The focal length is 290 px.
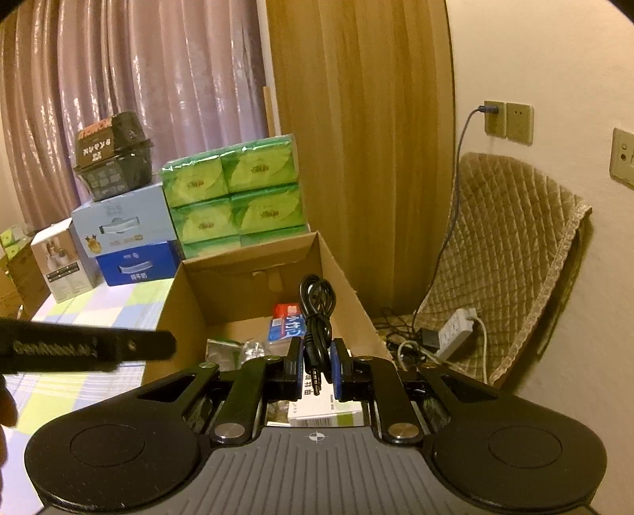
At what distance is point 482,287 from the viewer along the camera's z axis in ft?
2.131

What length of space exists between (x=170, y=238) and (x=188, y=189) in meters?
0.124

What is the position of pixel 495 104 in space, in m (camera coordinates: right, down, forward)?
(0.433, -0.410, 0.533)

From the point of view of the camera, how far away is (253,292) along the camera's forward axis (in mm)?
455

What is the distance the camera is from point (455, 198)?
0.717 meters

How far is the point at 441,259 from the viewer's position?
0.824 m

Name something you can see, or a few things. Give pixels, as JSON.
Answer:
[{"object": "black cable", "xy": [317, 313]}]

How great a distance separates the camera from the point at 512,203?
1.713 feet

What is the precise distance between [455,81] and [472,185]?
0.330 m

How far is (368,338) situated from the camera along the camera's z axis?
26.6 centimetres

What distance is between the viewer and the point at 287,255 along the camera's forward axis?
0.436 m

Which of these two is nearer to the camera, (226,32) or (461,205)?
(461,205)

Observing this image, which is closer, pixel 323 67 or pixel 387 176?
pixel 323 67

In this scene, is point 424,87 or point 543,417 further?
point 424,87

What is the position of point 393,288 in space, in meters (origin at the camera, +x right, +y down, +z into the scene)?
(0.264, 0.049, 0.993)

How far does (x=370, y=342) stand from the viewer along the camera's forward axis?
0.260 metres

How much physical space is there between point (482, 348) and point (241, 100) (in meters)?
1.456

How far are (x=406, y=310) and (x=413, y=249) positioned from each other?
0.250 m
